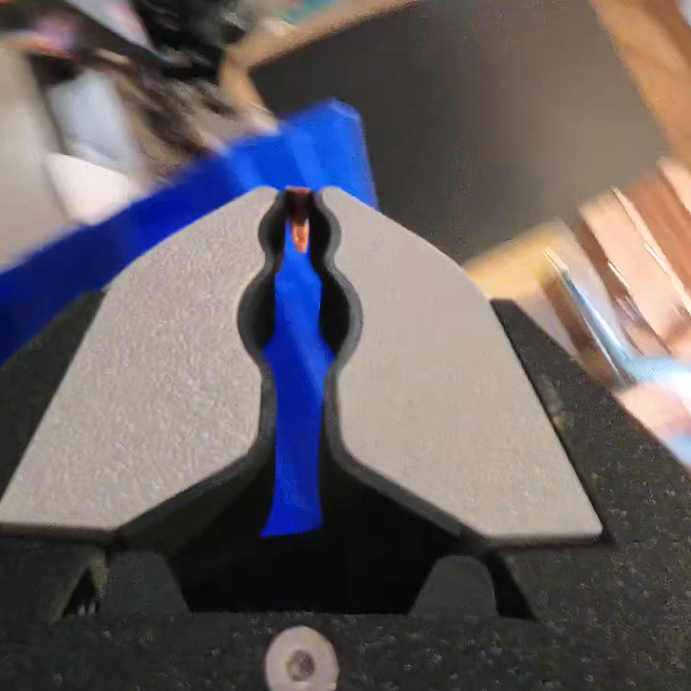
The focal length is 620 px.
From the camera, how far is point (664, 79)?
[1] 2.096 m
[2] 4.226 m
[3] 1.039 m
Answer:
2
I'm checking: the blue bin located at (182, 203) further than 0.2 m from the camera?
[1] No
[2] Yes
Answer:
2
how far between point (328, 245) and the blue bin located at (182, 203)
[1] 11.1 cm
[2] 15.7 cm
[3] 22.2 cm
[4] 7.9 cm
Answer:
2
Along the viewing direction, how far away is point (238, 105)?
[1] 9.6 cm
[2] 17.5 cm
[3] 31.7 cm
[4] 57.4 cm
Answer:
4
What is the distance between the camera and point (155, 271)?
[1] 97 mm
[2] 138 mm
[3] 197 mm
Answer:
1
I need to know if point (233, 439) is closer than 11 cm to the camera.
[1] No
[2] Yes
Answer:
2
